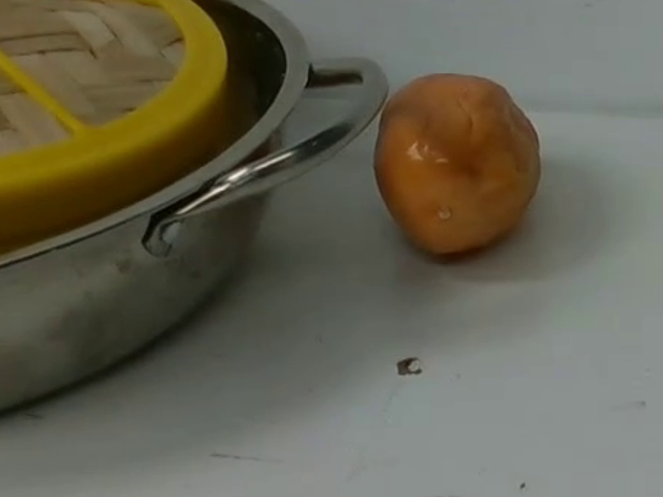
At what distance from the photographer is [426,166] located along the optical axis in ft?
1.327

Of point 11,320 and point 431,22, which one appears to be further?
point 431,22

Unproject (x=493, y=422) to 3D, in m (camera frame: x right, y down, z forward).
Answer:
(0.045, 0.049, 0.371)

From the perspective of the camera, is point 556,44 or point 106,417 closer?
point 106,417

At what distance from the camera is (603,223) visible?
469 mm

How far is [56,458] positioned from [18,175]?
79 millimetres

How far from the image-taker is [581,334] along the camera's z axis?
408 millimetres

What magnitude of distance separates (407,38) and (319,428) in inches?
9.74

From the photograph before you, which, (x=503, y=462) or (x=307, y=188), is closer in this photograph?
(x=503, y=462)

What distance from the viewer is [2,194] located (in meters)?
0.344

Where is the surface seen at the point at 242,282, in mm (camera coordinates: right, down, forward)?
(-28, 11, 450)

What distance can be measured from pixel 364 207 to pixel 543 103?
0.130 meters

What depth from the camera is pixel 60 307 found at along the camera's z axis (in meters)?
0.367

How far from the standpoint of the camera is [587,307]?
422 millimetres

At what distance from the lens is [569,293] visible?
43.0 centimetres

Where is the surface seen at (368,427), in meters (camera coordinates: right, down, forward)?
(0.010, 0.050, 0.374)

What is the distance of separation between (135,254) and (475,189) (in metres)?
0.104

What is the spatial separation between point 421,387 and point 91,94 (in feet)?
0.401

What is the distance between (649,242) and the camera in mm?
456

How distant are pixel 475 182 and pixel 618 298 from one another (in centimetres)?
6.3

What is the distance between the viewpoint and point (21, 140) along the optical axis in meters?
0.360
